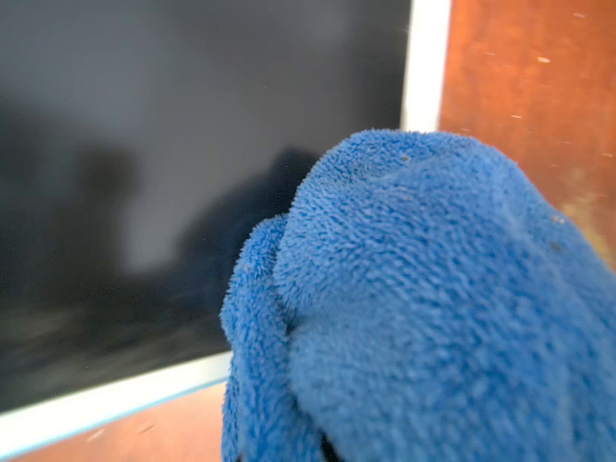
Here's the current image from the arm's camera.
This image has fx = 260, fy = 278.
### checking depth order, pixel (603, 119) or pixel (399, 139) nearer the camera?
pixel (399, 139)

### checking depth order, pixel (530, 158) or pixel (269, 436) nearer the camera?
pixel (269, 436)

### checking depth order, pixel (307, 78) or pixel (284, 419) nearer the camera?
pixel (284, 419)

### Estimate the distance between the camera and pixel (158, 426).
about 0.122 metres

### Could you work out the distance between pixel (269, 436) and pixel (307, 78)?
about 0.096 metres

### how far is pixel (399, 139) from pixel (284, 419) in real life
about 0.076 metres

